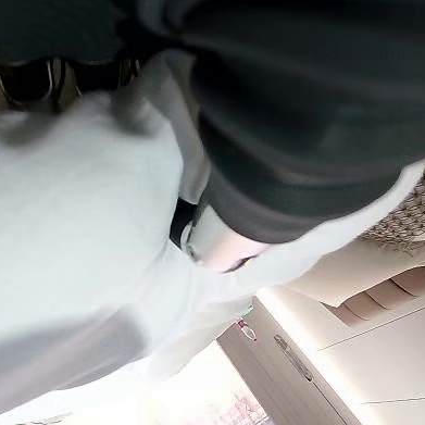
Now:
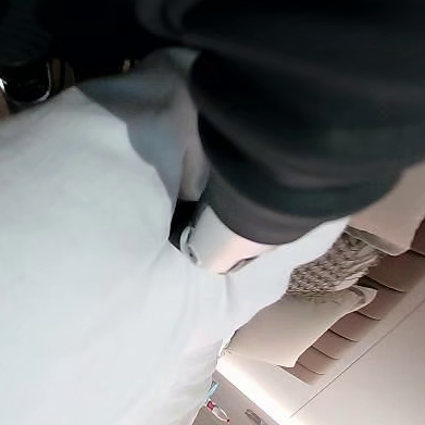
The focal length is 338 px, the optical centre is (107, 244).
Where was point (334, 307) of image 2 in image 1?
[404, 257]
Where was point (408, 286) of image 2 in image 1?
out of view
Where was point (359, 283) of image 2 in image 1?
out of view
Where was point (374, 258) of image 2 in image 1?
out of view
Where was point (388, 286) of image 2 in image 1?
out of view
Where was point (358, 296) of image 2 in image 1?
out of view
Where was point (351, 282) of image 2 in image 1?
out of view
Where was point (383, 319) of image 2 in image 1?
out of view
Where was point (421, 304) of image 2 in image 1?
out of view
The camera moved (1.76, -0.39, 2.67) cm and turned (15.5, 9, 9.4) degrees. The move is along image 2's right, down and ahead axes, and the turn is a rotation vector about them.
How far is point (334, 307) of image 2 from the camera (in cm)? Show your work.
Match in image 1: (404, 257)
Lens distortion: small
Corrected for the turn = (404, 257) rotated by (-15.5, -9, -9.4) degrees = (332, 303)
Disparity in y = 303 - 307 = -4 px, too small to triangulate
Depth ≈ 104.0 cm
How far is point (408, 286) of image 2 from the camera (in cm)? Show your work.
Match in image 1: out of view, so can't triangulate
Depth ≈ 96.6 cm
